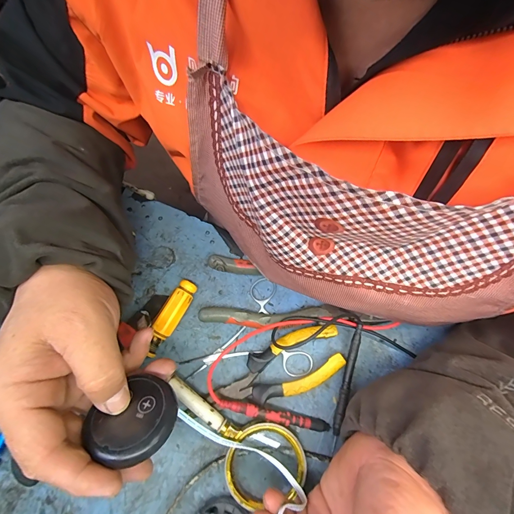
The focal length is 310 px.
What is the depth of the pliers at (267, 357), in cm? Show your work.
Edge pixels: (227, 397), (339, 353)
Real size across the view ≈ 11.3 cm
Size in the image = sqrt((339 - 227)^2 + (397 - 353)^2) = 120 px
Depth = focal length * real size / size in the image = 310 * 11.3 / 120 = 29.2 cm
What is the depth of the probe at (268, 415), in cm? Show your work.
Edge pixels: (221, 401), (328, 424)
Real size across the view ≈ 9.7 cm
Size in the image = sqrt((328 - 221)^2 + (424 - 401)^2) = 109 px
Depth = focal length * real size / size in the image = 310 * 9.7 / 109 = 27.6 cm
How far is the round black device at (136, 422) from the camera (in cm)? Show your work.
Edge pixels: (90, 457), (172, 389)
Real size across the view ≈ 6.9 cm
Size in the image = sqrt((172 - 90)^2 + (457 - 389)^2) = 107 px
Depth = focal length * real size / size in the image = 310 * 6.9 / 107 = 20.0 cm
